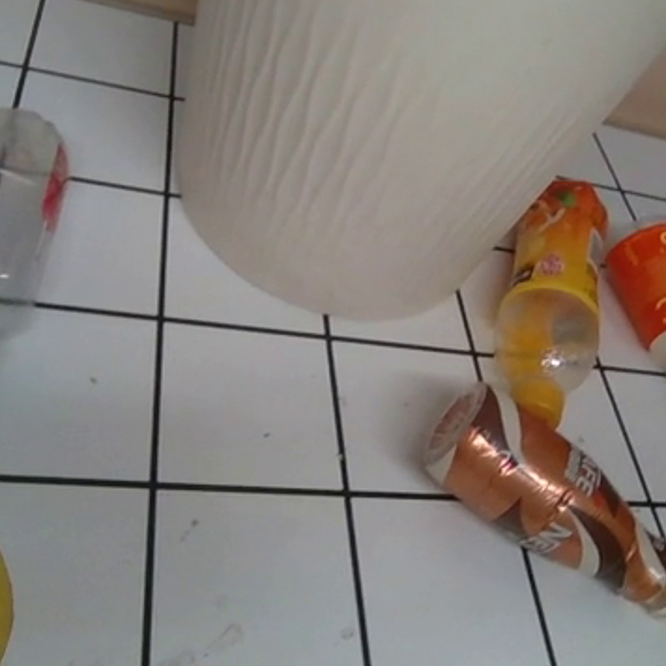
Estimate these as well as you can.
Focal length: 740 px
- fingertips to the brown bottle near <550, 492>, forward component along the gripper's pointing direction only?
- Something like 21.9 cm.
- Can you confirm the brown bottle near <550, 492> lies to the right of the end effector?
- Yes.
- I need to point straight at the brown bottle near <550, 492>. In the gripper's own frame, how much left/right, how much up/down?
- Move the gripper 10.1 cm to the right and 17.2 cm down.
